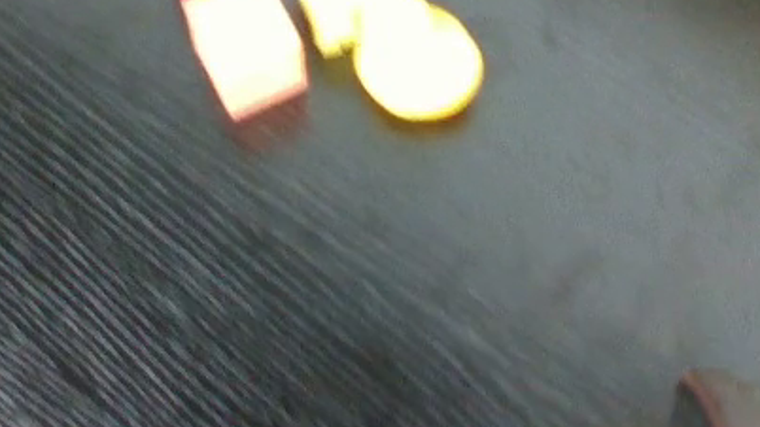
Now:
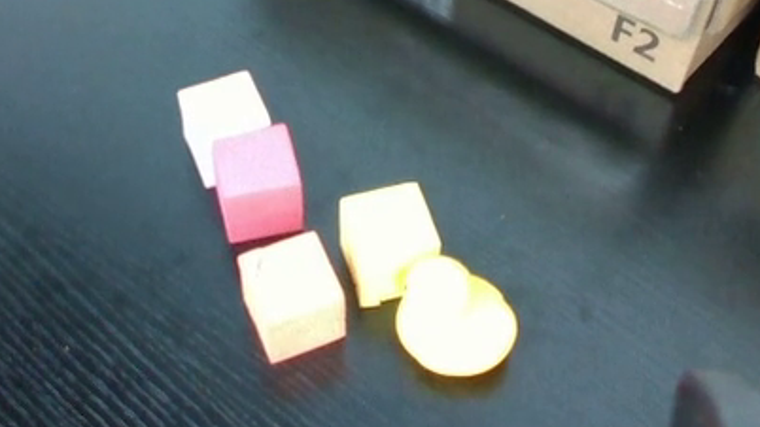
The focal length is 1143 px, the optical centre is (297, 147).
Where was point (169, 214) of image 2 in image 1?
out of view
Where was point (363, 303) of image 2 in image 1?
[321, 47]
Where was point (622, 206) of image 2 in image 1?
out of view
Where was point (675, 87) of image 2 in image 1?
out of view
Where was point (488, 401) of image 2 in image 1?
[456, 141]
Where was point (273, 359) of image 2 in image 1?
[231, 110]
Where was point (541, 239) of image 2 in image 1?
out of view
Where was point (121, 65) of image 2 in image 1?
out of view
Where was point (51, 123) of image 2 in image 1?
out of view
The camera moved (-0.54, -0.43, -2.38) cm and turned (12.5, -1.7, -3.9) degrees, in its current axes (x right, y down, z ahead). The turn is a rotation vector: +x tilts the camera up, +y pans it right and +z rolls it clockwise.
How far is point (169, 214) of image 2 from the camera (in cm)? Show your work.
In image 1: out of view, so can't triangulate
Estimated depth ≈ 54.4 cm
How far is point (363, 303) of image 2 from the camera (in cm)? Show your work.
In image 1: (321, 47)
Lens distortion: small
Corrected for the turn = (321, 47) rotated by (-12.5, 1.7, 3.9) degrees = (354, 300)
Parallax in x = 354 − 363 = -9 px, too small to triangulate
Estimated depth ≈ 50.8 cm
